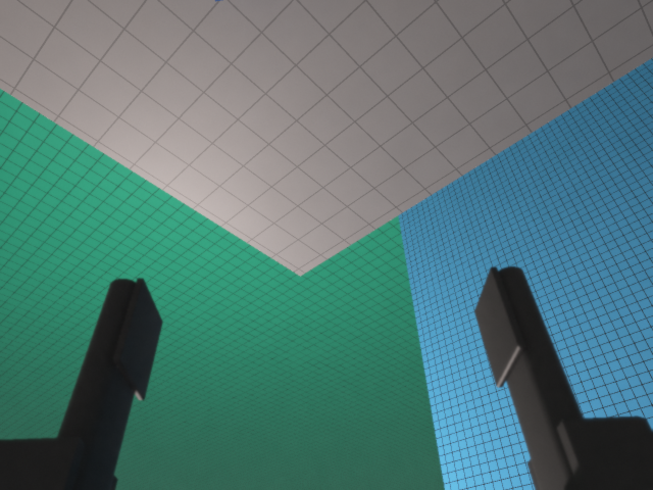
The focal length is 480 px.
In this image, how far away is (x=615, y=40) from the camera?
0.343 meters

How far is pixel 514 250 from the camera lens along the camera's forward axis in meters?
0.665

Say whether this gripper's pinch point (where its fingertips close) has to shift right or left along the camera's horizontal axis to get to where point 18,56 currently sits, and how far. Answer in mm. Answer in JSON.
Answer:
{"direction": "left", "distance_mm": 217}

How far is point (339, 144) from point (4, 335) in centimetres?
209.2

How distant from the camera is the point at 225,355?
2119mm

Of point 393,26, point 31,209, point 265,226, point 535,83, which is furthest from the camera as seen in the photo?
point 31,209

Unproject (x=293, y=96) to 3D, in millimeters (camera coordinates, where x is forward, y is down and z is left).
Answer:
(371, -114, 26)

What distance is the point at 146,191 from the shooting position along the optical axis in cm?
140.7

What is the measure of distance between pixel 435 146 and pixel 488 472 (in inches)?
14.82

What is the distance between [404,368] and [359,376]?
21.7cm

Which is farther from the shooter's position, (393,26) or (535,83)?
(535,83)

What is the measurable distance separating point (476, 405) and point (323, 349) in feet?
5.048

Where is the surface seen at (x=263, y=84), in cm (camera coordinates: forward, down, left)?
(36.3, -12.1, 4.7)

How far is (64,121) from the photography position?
1.260 ft

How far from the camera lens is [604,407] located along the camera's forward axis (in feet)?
1.622

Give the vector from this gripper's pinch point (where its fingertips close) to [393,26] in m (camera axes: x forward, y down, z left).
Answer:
(0.184, -0.166, -0.048)

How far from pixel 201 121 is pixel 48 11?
0.121 meters

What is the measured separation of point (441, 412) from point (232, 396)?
6.499ft

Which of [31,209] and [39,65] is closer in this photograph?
[39,65]

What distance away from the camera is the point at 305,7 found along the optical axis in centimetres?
32.2

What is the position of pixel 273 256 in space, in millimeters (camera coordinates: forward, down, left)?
(510, 12, 56)

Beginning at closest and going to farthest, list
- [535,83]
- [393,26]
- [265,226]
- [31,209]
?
1. [393,26]
2. [535,83]
3. [265,226]
4. [31,209]

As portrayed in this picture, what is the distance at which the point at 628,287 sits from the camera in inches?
21.12

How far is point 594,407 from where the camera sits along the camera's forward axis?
1.643 ft

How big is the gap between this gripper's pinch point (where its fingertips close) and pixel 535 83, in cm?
30.5

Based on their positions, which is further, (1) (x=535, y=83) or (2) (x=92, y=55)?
(1) (x=535, y=83)
